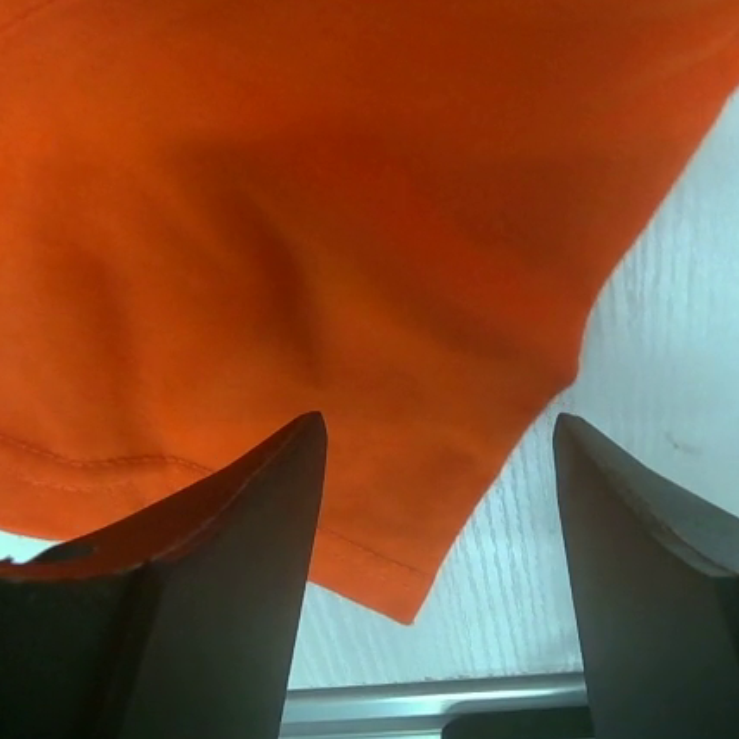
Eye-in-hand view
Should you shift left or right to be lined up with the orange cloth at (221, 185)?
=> Left
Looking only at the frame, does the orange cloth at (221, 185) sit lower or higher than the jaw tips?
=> Higher
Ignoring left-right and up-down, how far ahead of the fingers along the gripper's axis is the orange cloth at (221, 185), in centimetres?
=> ~3.6 centimetres
